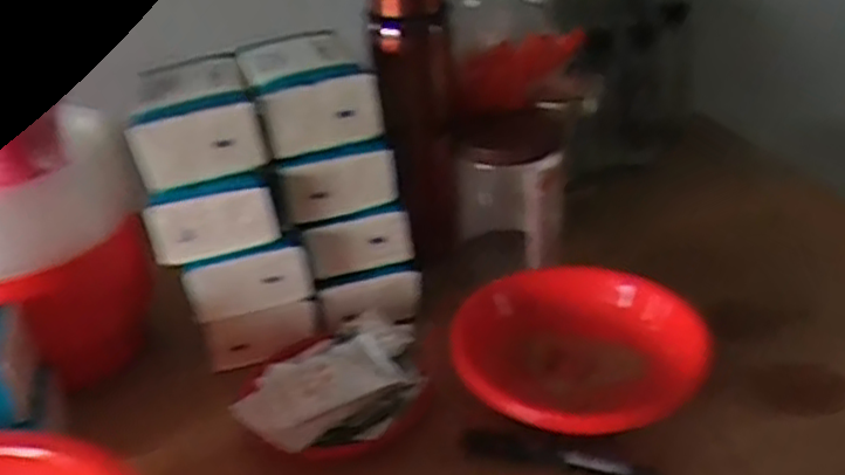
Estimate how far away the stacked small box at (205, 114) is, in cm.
65.2
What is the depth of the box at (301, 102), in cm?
68.5
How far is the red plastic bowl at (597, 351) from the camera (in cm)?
62.8
